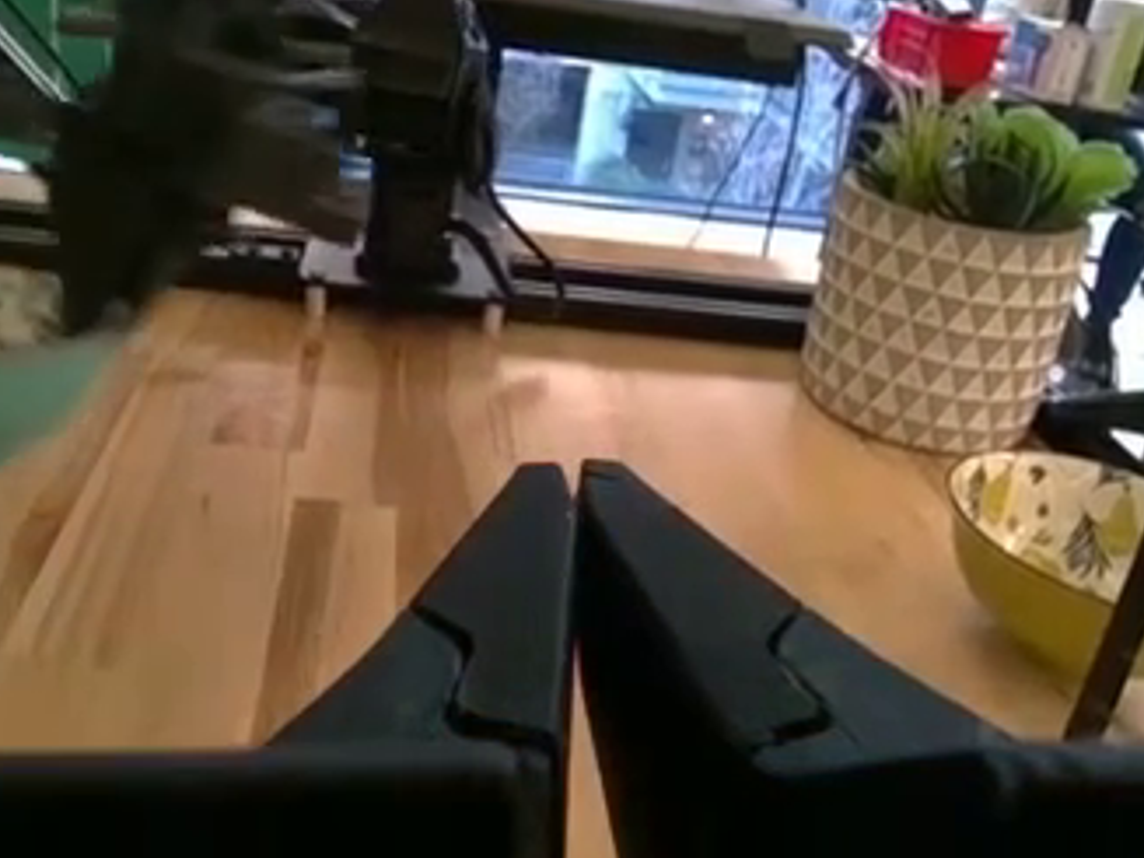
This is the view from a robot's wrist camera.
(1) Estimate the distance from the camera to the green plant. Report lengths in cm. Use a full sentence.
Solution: Measured from the camera, the green plant is 58 cm away.
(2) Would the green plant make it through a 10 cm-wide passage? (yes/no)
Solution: Yes.
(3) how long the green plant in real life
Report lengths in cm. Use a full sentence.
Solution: The span of the green plant along its longest direction is 12 cm.
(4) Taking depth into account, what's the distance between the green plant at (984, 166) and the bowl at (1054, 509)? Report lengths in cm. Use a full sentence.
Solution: The actual distance between the green plant at (984, 166) and the bowl at (1054, 509) is close to 19 cm.
